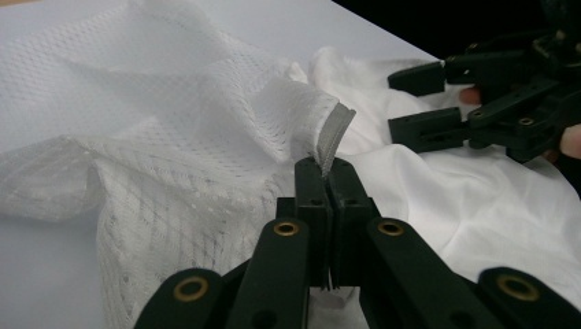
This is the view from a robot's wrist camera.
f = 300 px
Is the point at (339, 41) less than 16 centimeters away from where the picture was taken? (Y/N)
=> N
Is the garment seen at (170, 137) less than 10 centimeters away from where the picture was taken? (Y/N)
=> N
Is the point at (370, 276) less than 5 centimeters away from where the picture was taken? (Y/N)
=> N
